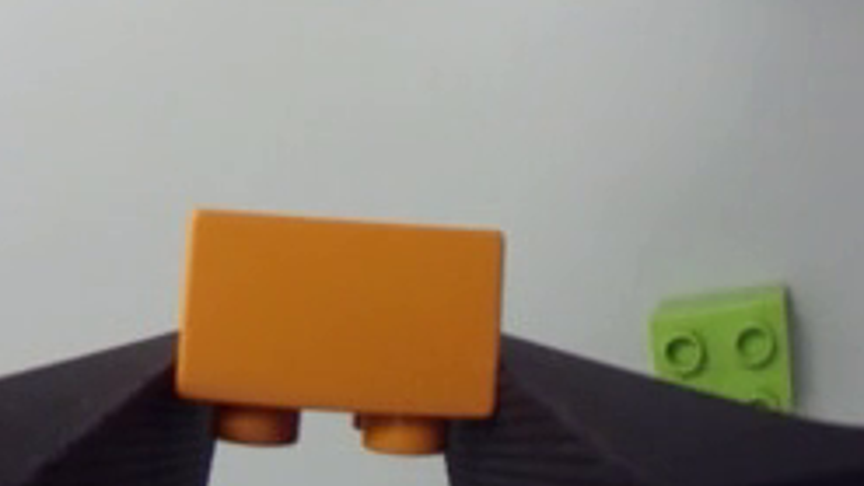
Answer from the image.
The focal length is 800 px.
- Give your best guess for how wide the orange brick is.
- roughly 1.9 cm
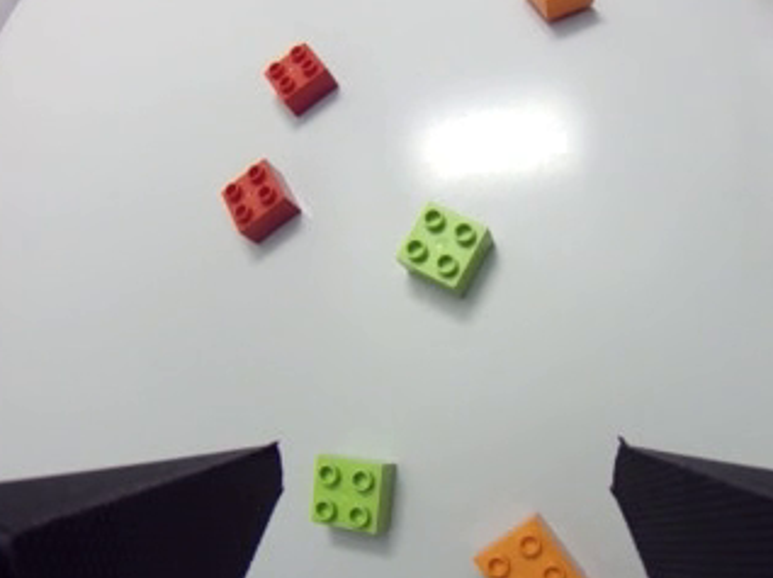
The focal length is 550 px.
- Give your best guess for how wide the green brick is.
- roughly 3.4 cm
